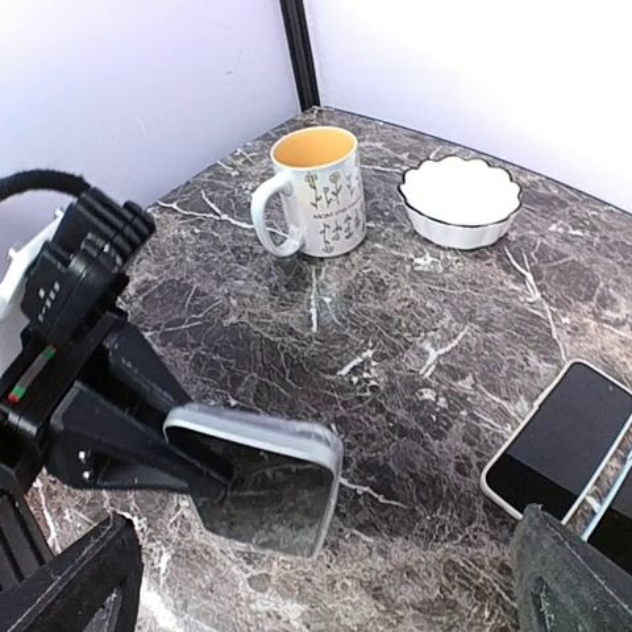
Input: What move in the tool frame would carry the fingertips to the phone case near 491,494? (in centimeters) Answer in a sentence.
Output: Go 11.9cm to the right, 15.6cm down and 15.0cm forward.
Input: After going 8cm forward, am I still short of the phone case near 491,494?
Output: Yes.
